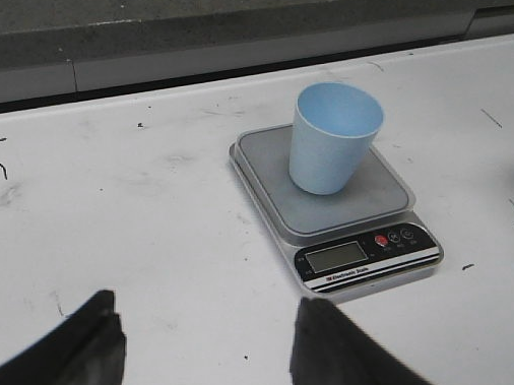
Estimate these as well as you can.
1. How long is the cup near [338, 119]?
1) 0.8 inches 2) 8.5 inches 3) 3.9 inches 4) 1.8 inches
3)
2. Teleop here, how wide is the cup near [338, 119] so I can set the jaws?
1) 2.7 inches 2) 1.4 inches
1)
